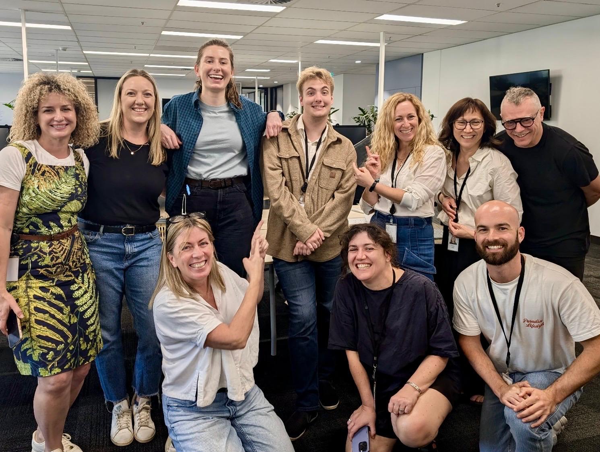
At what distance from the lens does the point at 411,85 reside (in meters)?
10.8

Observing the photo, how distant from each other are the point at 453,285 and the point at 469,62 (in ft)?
25.5

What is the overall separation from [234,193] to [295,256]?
395 mm

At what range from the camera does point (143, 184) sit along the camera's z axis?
6.63 ft

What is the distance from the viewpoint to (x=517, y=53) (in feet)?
25.5

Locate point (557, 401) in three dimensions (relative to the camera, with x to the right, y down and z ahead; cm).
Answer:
(92, 63, 174)

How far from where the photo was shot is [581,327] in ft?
5.82

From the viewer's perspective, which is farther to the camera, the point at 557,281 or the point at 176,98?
the point at 176,98

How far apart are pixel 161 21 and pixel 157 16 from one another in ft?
1.23

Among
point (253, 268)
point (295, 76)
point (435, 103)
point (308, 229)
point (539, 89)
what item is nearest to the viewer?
point (253, 268)

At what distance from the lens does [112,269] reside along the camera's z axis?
2016 millimetres

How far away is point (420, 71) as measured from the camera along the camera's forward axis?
1041cm

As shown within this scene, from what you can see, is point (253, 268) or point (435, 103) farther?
point (435, 103)

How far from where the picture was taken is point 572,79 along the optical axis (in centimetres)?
670

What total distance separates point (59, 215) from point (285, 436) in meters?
1.17

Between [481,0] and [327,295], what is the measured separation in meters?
5.01

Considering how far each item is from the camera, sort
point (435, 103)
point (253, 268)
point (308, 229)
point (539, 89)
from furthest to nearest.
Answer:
point (435, 103) > point (539, 89) > point (308, 229) > point (253, 268)

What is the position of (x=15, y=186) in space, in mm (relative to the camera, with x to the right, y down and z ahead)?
(-978, -135, 1676)

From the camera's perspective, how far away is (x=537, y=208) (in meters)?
2.29

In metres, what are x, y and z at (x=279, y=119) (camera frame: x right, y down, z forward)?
(-0.10, -0.51, 2.31)

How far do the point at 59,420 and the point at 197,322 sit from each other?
74 centimetres

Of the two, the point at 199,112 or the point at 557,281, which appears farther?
the point at 199,112

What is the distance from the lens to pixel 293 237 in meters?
2.23
